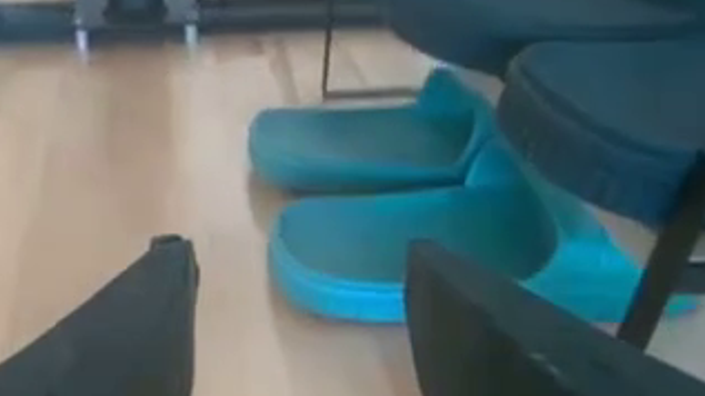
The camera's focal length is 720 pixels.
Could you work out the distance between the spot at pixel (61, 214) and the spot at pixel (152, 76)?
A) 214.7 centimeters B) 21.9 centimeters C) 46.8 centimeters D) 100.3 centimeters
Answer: B
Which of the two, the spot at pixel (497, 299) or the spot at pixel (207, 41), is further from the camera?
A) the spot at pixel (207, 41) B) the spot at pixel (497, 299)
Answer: A
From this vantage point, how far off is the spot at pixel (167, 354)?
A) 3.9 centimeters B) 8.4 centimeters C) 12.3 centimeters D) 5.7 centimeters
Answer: B
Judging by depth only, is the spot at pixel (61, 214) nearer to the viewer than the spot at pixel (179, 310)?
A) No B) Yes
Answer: A
